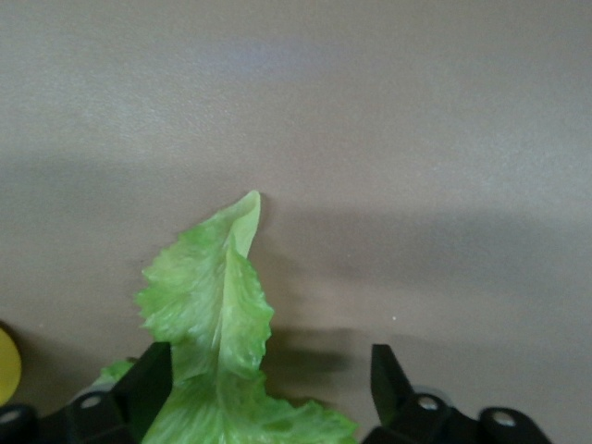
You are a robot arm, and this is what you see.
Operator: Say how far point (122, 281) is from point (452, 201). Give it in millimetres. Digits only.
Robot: 148
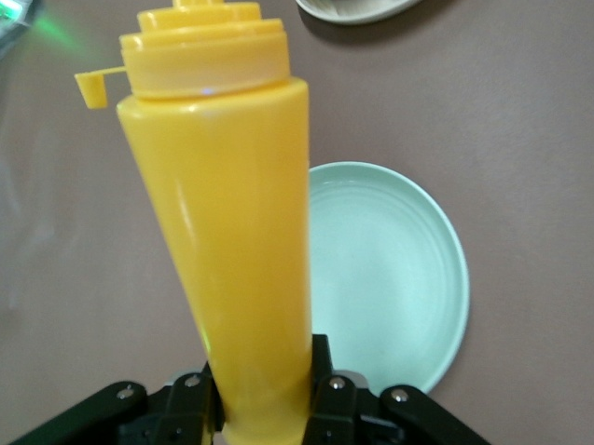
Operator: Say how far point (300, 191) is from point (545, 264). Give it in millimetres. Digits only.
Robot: 229
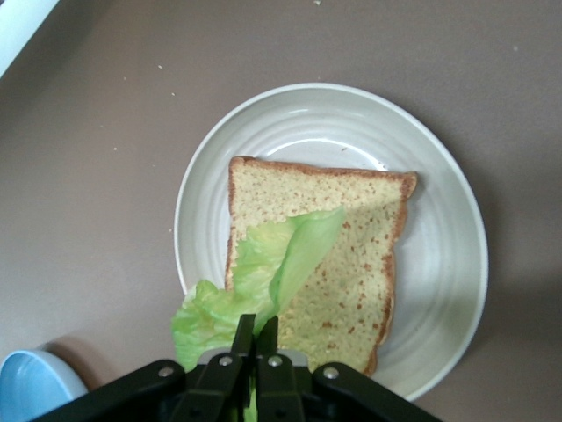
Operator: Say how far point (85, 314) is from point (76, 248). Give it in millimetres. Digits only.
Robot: 74
